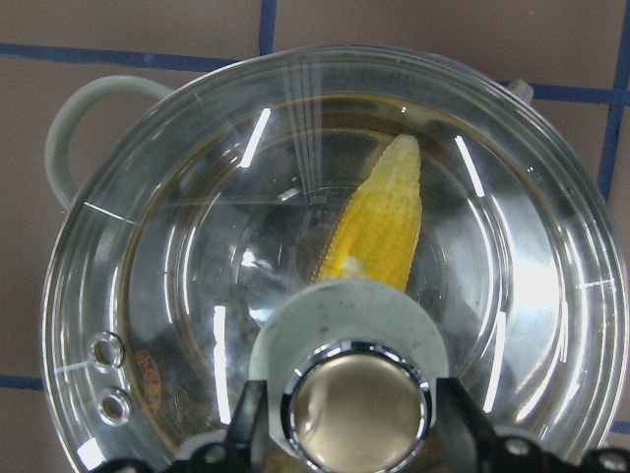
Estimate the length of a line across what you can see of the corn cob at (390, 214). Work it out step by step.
Physical size ≈ 3.9 cm
Endpoints: (348, 204), (419, 221)
Size in pixels = √((419 − 348)² + (221 − 204)²) = 73 px
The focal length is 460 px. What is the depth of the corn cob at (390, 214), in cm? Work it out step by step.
Depth = focal length × physical size ÷ size in pixels = 460 × 3.9 ÷ 73 = 24.6 cm
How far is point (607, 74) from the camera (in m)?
0.30
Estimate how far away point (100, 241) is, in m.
0.20
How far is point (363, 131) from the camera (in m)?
0.24
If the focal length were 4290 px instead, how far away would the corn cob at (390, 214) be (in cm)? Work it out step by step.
Depth = focal length × physical size ÷ size in pixels = 4290 × 3.9 ÷ 73 = 229.2 cm
